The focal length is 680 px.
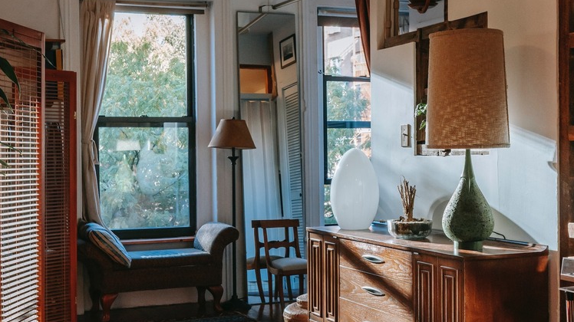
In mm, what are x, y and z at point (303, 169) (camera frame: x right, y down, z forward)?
(165, 80, 6746)

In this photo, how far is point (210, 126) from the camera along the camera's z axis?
666 cm

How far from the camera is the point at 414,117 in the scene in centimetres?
416

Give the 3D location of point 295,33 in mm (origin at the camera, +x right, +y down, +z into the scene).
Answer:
(88, -1277, 6749)

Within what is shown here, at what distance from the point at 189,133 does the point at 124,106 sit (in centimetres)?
68

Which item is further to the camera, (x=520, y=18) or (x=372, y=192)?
(x=372, y=192)

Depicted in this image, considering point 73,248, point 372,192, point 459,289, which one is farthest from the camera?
point 73,248

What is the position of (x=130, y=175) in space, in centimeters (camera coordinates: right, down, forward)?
(-150, 14, 649)

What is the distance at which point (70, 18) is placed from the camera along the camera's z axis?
6.09 m

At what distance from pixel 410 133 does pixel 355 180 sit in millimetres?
457

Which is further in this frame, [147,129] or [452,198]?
[147,129]

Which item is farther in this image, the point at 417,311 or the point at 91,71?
the point at 91,71

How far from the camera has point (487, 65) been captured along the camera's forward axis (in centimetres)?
308

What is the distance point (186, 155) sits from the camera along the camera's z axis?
668 cm

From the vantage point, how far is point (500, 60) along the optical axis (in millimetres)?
3108

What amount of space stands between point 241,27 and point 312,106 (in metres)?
1.05

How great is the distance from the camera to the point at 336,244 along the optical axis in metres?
4.05

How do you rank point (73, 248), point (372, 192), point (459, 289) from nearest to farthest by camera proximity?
point (459, 289) < point (372, 192) < point (73, 248)

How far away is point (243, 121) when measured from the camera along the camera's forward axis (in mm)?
6257

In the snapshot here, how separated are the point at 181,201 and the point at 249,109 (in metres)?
1.13

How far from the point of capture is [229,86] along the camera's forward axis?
655 cm

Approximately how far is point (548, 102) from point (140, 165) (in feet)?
14.0

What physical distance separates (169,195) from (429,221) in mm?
3551
